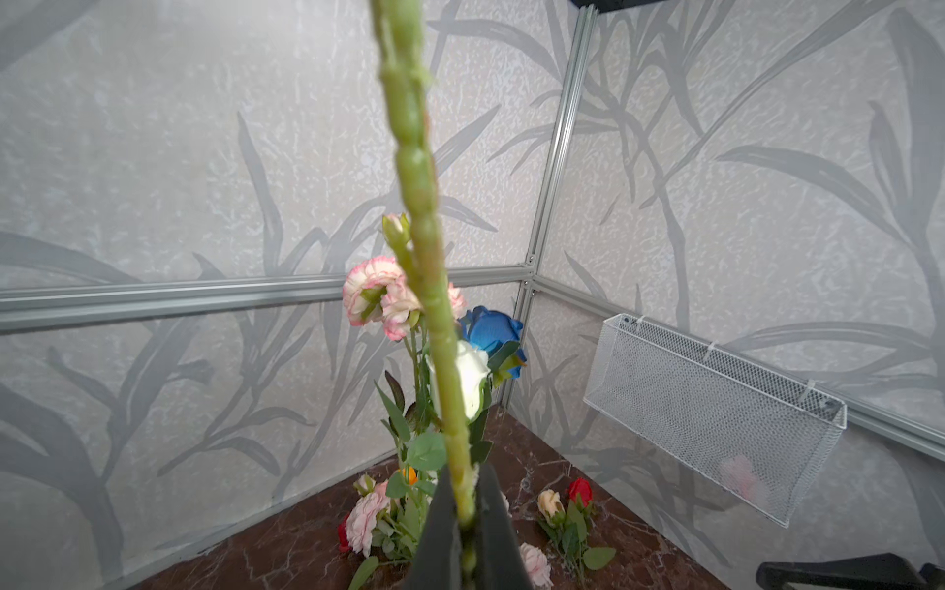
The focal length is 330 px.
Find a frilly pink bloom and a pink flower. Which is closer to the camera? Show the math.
Frilly pink bloom: at (379, 271), depth ≈ 32.0 cm
Pink flower: at (536, 562), depth ≈ 52.5 cm
Comparison: 32.0 < 52.5
Answer: frilly pink bloom
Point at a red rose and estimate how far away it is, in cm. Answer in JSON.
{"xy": [579, 486], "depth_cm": 68.8}
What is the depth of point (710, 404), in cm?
62.0
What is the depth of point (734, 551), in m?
0.633
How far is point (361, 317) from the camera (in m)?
0.327
